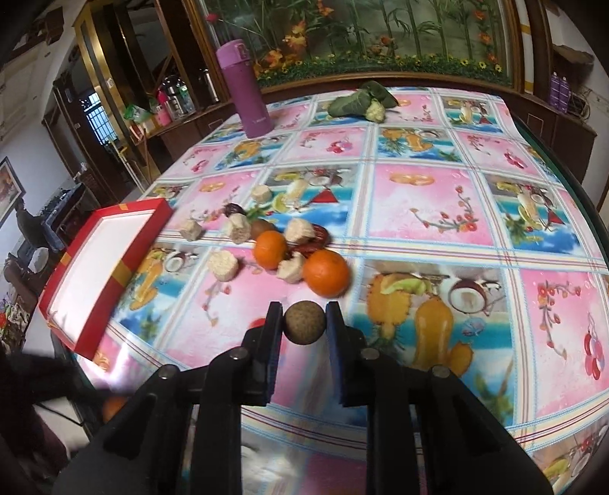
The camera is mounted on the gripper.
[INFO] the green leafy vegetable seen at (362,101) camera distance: 371 mm.
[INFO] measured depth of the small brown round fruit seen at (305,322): 110 mm.
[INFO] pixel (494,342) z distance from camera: 112 mm.
